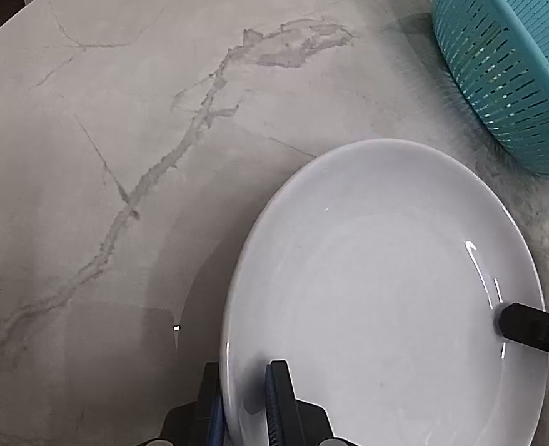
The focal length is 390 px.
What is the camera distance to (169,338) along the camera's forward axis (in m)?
0.130

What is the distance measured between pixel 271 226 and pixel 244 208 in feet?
0.091

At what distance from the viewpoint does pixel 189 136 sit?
157mm

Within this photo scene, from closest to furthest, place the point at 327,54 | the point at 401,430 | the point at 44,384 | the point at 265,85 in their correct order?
1. the point at 44,384
2. the point at 401,430
3. the point at 265,85
4. the point at 327,54

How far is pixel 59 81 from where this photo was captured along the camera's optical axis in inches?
5.70

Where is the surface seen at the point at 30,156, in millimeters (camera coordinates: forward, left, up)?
(131, 96, 30)

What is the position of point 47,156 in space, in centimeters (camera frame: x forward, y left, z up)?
(13.4, 8.9, 3.0)

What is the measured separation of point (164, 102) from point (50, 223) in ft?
0.229

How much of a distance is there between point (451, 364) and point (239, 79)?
0.165 meters

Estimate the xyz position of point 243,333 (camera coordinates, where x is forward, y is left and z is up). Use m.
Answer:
(0.120, 0.010, -0.035)

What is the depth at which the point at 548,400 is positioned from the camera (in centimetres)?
19.6

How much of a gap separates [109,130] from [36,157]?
32mm

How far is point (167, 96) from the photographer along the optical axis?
0.523 feet

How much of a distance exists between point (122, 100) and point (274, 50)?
0.083 meters

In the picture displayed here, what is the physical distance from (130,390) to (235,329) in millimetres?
46

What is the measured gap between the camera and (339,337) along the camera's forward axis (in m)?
0.140

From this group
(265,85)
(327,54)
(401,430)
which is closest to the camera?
(401,430)

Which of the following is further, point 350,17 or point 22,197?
point 350,17

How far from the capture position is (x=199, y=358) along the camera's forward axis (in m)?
0.132

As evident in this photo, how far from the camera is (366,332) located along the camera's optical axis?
0.475 ft

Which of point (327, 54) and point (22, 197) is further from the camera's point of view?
point (327, 54)

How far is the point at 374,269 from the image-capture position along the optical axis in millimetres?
154

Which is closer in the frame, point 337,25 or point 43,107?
point 43,107
